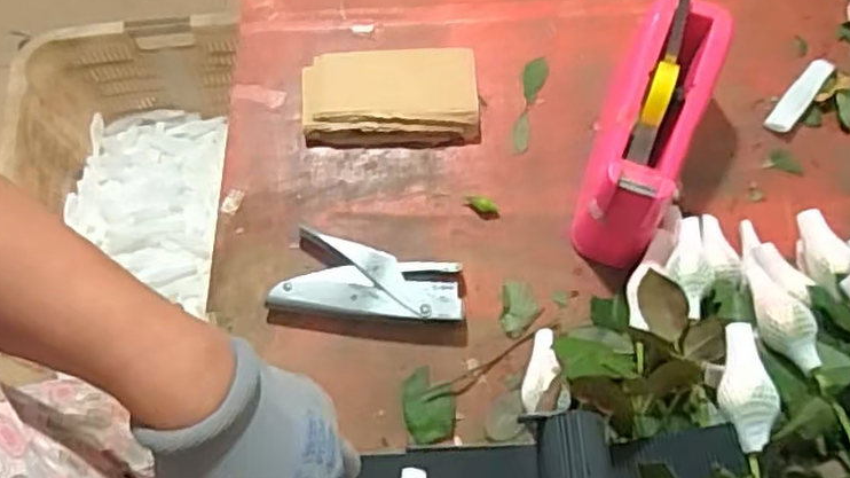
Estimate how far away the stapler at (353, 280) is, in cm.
62.1
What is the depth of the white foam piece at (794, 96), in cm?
69.7
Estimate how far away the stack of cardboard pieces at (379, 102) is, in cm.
68.9
